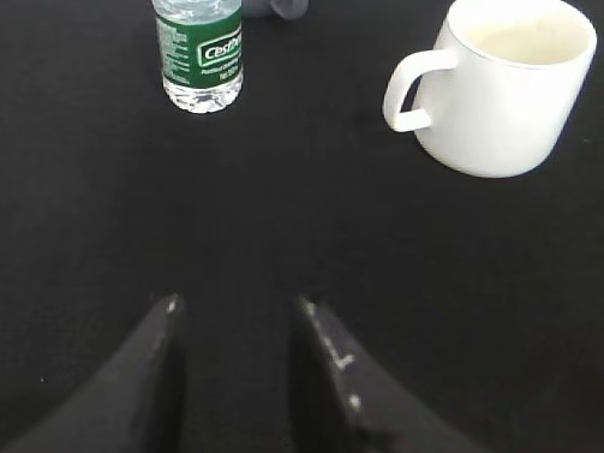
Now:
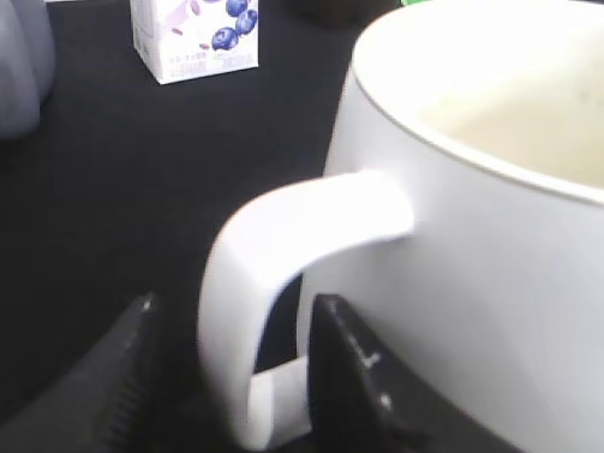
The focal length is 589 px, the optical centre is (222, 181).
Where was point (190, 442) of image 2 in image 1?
[369, 134]
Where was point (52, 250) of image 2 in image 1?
[310, 70]
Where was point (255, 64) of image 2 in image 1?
out of view
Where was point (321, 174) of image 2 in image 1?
[431, 48]
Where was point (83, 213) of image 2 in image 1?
[321, 56]
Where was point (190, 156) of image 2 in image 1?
[369, 34]
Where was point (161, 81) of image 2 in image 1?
out of view
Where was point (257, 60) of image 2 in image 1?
out of view
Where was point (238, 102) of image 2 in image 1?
[395, 6]
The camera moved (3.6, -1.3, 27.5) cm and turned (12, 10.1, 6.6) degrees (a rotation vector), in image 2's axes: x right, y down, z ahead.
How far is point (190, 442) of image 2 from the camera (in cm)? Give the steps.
In image 1: (369, 134)
Lens distortion: small
Without the rotation = (369, 134) rotated by (-12, -10.1, -6.6) degrees = (263, 247)
Disparity in y = 247 - 442 = -195 px
Pixels from centre = 247 - 181 = 66 px
Depth = (focal length · move down - pixels from centre · move ahead) / disparity = (589 · (-1.3) - 66 · 27.5) / (-195) = (-765.7 - 1815) / (-195) = -2580.7 / (-195) = 13.2 cm
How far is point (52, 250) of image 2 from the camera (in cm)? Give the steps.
In image 1: (310, 70)
Lens distortion: small
Without the rotation = (310, 70) rotated by (-12, -10.1, -6.6) degrees = (199, 192)
Disparity in x = 199 - 52 = 147 px
Pixels from centre = 199 - 222 = -23 px
Depth = (focal length · move right - pixels from centre · move ahead) / disparity = (589 · 3.6 - (-23) · 27.5) / 147 = (2120.4 - (-632.5)) / 147 = 2752.9 / 147 = 18.7 cm
